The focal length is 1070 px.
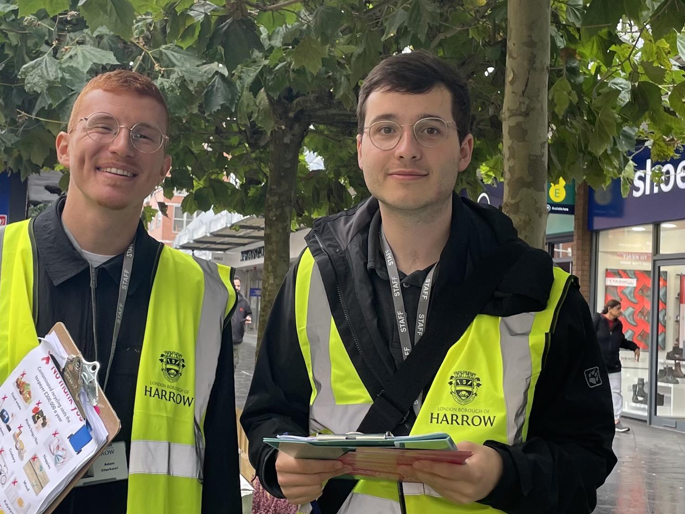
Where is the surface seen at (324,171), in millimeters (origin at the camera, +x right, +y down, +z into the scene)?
(-162, -753, 9351)

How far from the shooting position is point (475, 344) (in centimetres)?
235

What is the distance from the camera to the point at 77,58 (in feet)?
18.7

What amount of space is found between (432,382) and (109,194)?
84 centimetres

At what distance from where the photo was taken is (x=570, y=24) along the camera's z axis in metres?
5.54

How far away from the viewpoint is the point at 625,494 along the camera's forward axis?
11.3 metres

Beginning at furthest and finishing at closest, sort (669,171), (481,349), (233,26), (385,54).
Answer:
(669,171)
(385,54)
(233,26)
(481,349)

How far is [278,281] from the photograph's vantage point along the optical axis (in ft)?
23.2

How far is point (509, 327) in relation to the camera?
7.80 ft

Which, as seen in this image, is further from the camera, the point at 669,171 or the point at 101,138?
the point at 669,171

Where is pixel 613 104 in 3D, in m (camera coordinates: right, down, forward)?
(1.25, -0.71, 4.97)

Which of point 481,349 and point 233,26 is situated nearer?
point 481,349

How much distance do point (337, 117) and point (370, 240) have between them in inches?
185

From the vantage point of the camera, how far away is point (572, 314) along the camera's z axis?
2.45 meters

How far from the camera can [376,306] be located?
97.2 inches

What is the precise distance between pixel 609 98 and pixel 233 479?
3.09 metres

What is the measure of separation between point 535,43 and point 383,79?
1.28 meters

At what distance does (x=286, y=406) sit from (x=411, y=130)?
707 millimetres

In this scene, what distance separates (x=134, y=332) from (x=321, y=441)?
650mm

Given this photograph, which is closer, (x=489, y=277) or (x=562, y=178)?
(x=489, y=277)

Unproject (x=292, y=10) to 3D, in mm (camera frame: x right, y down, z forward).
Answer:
(-219, -1077, 4651)

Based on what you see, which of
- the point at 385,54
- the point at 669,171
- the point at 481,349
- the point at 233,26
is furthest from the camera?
the point at 669,171

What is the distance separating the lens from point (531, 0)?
3576 mm
